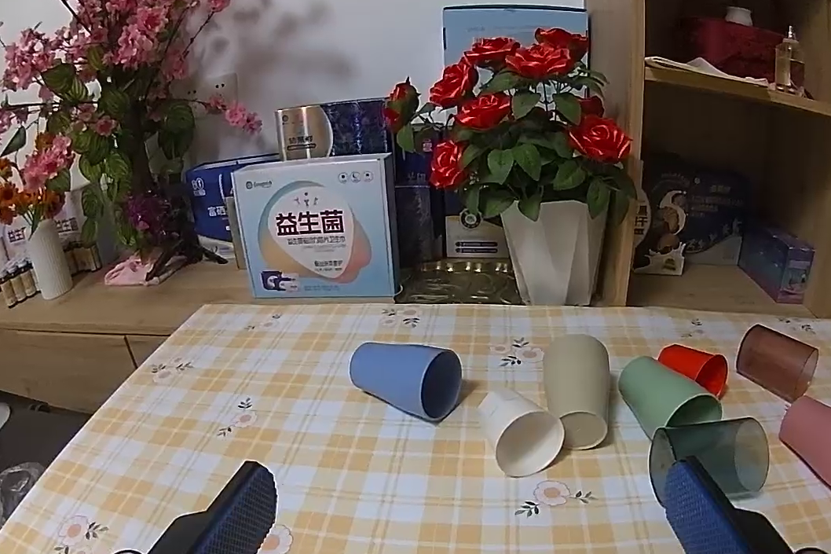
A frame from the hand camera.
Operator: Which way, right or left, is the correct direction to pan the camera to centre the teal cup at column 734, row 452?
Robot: right
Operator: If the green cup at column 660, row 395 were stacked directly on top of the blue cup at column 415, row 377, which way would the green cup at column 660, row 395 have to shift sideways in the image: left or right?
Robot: left
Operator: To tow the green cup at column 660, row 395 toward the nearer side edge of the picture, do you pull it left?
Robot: no
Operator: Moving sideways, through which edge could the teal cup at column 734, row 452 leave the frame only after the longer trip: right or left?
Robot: left
